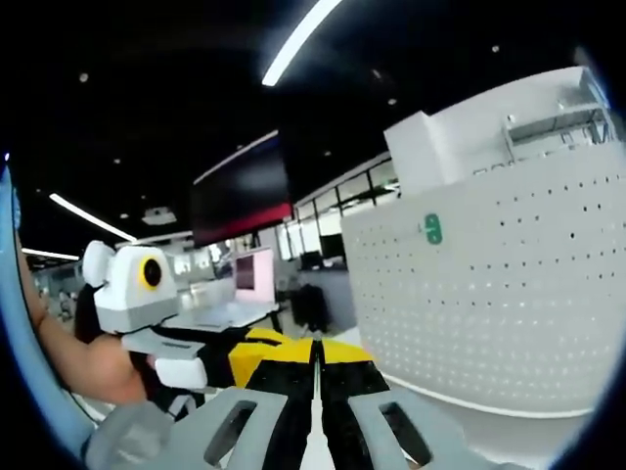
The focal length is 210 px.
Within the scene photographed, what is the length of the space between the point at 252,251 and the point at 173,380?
0.834 metres

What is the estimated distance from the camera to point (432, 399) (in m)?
0.257

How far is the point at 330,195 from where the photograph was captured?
5036mm

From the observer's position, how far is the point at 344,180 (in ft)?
15.195

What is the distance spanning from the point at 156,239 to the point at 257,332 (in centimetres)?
615.0

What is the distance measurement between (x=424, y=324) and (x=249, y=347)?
29.2 centimetres

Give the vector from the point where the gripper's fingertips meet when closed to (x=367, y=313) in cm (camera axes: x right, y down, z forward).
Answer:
(9.6, 9.7, 28.7)

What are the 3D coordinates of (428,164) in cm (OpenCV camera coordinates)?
(143.6, -100.4, 224.2)

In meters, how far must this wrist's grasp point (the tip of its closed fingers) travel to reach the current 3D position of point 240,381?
0.069

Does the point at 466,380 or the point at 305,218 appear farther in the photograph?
the point at 305,218

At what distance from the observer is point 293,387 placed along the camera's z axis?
0.060m

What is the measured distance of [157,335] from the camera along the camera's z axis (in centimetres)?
10.6

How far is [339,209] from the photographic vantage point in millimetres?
4877

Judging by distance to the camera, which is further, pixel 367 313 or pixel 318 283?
pixel 318 283

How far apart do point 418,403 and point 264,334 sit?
0.403 feet

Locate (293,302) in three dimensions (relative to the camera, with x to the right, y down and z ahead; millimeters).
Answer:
(-330, 862, 2900)

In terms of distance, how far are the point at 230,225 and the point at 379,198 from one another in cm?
364.4

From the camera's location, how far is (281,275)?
14.079 feet

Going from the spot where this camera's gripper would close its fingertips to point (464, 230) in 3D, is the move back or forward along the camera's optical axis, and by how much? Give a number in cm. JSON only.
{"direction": "forward", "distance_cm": 9.4}

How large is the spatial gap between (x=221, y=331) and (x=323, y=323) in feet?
8.793

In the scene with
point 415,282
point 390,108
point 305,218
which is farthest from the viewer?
point 305,218

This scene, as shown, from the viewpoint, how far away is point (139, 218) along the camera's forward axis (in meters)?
3.792

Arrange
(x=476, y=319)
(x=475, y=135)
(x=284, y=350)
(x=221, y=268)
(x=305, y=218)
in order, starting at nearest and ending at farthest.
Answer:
1. (x=284, y=350)
2. (x=476, y=319)
3. (x=475, y=135)
4. (x=221, y=268)
5. (x=305, y=218)

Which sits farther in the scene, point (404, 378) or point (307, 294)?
point (307, 294)

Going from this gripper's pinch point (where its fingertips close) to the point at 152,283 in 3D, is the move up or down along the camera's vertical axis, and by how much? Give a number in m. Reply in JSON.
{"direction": "up", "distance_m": 0.023}

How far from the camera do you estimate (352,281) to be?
441mm

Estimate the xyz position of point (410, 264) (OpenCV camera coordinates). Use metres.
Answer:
(0.150, 0.036, 0.307)
